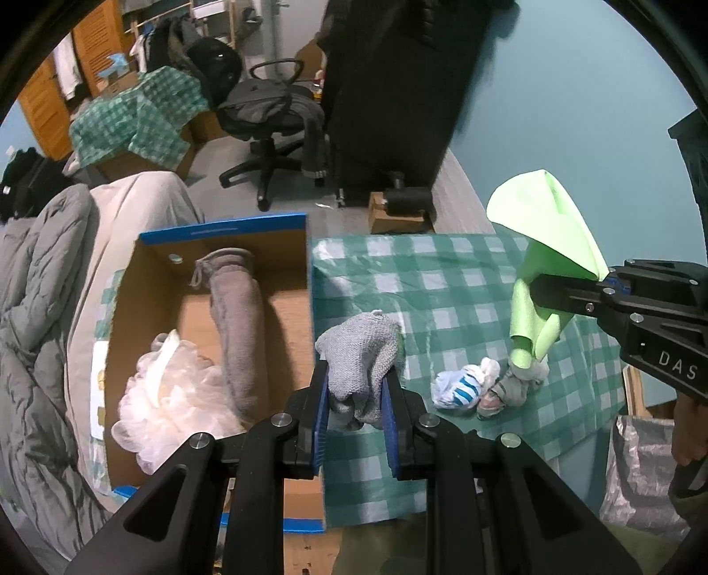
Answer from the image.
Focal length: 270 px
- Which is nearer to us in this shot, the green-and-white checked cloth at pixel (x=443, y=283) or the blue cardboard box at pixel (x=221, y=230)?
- The blue cardboard box
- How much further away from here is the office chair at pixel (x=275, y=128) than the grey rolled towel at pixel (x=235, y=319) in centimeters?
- About 64.0 cm
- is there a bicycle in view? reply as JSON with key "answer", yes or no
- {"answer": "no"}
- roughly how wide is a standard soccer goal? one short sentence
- A standard soccer goal is about 7.32 m wide.
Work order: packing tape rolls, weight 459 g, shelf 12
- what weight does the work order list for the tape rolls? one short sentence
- The listed weight is 459 g.
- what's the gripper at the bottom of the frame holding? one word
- cloth
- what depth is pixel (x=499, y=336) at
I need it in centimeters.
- About 33.4 cm
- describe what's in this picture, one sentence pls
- A robot gripper holds a grey cloth over a green-and-white checked tablecloth, beside an open cardboard box with a white mesh puff and a rolled towel in it, while another gripper on the right holds a light green cloth.
